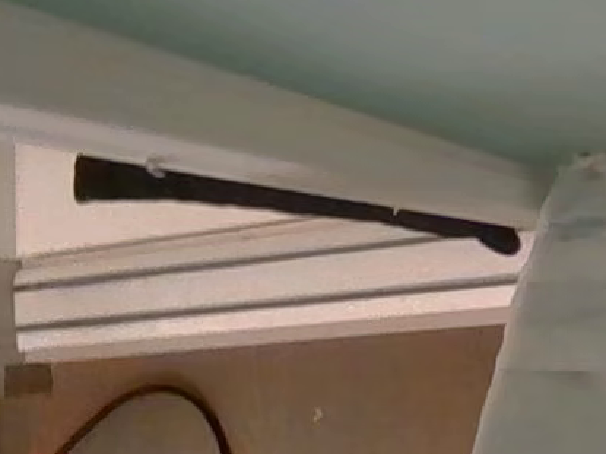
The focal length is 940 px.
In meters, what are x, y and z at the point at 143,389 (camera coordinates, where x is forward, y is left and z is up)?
(1.079, 0.163, -0.176)

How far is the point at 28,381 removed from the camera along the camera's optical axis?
114.0 cm

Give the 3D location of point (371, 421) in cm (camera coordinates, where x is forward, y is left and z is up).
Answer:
(91.2, -6.8, -18.7)

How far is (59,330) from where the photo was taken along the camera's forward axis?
1055 mm

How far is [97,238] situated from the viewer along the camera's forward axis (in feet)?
3.361

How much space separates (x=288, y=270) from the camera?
89.1 centimetres

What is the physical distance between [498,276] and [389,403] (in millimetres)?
205

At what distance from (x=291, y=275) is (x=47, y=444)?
433 millimetres

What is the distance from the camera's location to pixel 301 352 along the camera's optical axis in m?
0.966

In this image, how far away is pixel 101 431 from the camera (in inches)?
43.69

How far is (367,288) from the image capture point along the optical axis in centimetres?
84.1

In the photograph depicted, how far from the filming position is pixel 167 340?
98.7cm

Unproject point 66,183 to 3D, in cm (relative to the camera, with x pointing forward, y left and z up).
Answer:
(105.5, 23.4, 4.5)

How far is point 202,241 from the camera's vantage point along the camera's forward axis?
37.54 inches
